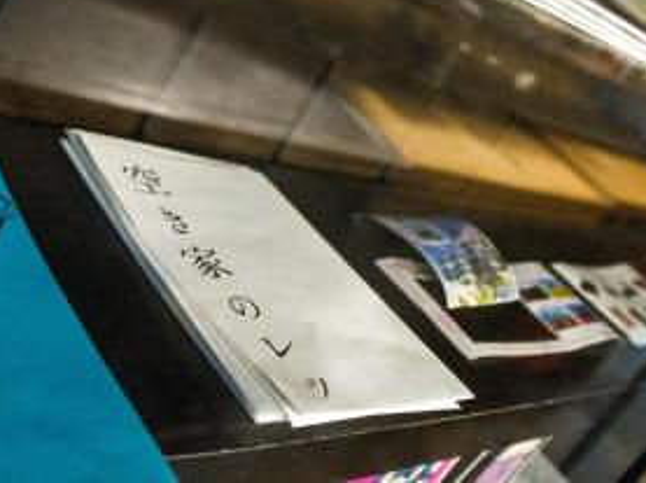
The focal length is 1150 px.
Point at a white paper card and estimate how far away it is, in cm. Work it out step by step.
Location: (269, 285)
Edges: (73, 131), (451, 407)
Size in the image = sqrt((451 - 73)**2 + (407 - 131)**2) = 468 px
Real size ~ 32.1 cm
Distance from the camera = focal length * real size / size in the image = 1150 * 32.1 / 468 = 78.9 cm
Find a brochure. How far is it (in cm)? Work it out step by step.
Location: (458, 260)
Edges: (378, 215), (516, 299)
Size in the image = sqrt((516 - 378)**2 + (299 - 215)**2) = 162 px
Real size ~ 14.2 cm
Distance from the camera = focal length * real size / size in the image = 1150 * 14.2 / 162 = 100.8 cm
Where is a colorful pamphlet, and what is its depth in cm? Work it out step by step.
Location: (500, 318)
Edges: (378, 267), (614, 339)
Size in the image = sqrt((614 - 378)**2 + (339 - 267)**2) = 247 px
Real size ~ 20.7 cm
Distance from the camera = focal length * real size / size in the image = 1150 * 20.7 / 247 = 96.4 cm
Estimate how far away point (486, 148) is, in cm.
115.8
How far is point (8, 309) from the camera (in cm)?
64.2
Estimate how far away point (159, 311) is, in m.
0.718
